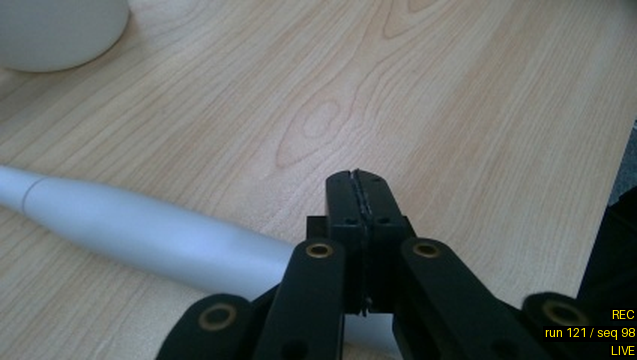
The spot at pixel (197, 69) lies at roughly 157 mm from the camera.
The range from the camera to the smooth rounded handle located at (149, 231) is 109 mm.
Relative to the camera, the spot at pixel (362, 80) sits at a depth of 163 mm.
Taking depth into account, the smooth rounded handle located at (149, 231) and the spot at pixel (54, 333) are 47 mm apart.
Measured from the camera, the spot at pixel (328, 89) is 159 mm away.
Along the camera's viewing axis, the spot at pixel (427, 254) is 72 mm out.
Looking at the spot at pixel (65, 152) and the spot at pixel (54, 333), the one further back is the spot at pixel (65, 152).
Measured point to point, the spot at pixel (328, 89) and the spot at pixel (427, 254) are 108 mm apart.
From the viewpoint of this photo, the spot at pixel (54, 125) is 139 mm away.
